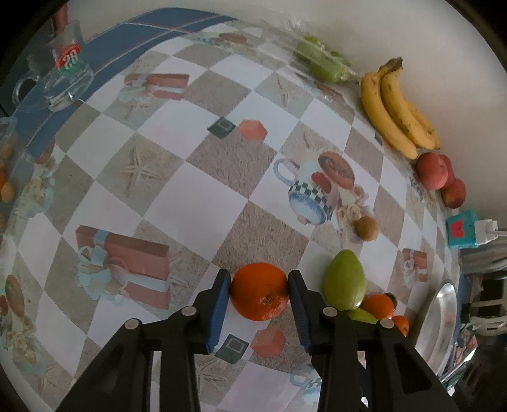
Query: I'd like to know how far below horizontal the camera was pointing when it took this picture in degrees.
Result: ~68°.
